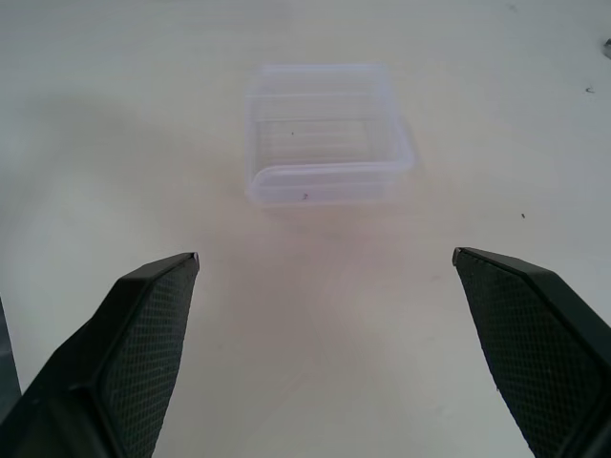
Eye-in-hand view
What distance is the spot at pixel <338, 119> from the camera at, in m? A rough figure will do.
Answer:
about 0.33 metres
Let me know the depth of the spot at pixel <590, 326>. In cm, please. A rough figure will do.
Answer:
about 6 centimetres
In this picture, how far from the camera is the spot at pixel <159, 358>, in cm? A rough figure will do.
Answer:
about 7 centimetres
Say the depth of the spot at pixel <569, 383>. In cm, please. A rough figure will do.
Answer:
about 6 centimetres
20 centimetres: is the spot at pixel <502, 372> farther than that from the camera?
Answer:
no
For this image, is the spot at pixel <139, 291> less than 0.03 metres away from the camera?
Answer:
no
